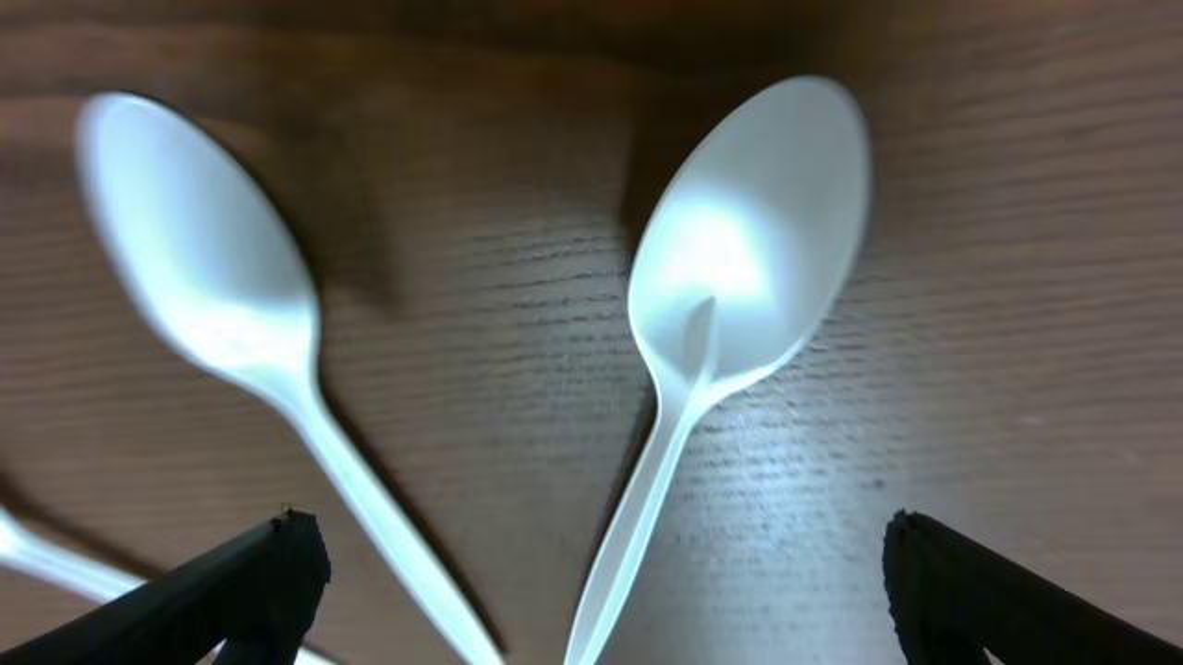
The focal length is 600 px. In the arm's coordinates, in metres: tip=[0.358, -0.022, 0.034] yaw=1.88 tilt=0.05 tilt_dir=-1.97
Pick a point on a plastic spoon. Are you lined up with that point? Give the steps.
Plastic spoon: pixel (34, 556)
Spot straight below the gripper: (601, 402)
Gap right in the image ≈ -0.152 m
Gap up in the image ≈ -0.052 m
Image right, in the arm's axes = (cos(yaw), sin(yaw)) = (cos(1.88), sin(1.88)) = (-0.304, 0.953)
Image up, in the arm's axes = (-sin(yaw), cos(yaw)) = (-0.953, -0.304)
Move = gap right × image right + gap up × image up = -0.152 × (-0.304, 0.953) + (-0.052) × (-0.953, -0.304) = (0.096, -0.129) m
Target = tip + move = (0.358, -0.022) + (0.096, -0.129) = (0.454, -0.151) m
Distance to move = √(0.096² + (-0.129)²) = 0.161 m
Lined up (within 0.02 m)? 0.161 ≥ 0.02, so no
